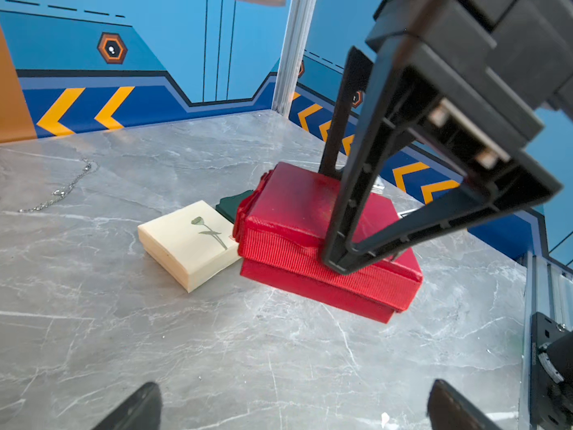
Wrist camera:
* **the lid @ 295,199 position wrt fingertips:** Left 0.0 inches, then up 1.6 inches, then forward 3.0 inches
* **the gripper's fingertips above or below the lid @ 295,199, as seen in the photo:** Below
